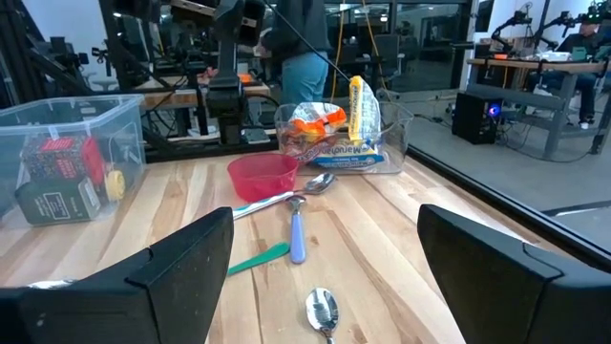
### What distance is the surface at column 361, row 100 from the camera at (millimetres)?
610

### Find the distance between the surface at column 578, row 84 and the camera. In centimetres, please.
273.3

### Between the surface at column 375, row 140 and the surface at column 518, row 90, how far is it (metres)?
3.246

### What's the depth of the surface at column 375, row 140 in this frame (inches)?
23.6

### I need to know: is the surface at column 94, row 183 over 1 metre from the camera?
no

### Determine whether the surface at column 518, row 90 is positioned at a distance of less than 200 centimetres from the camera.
no

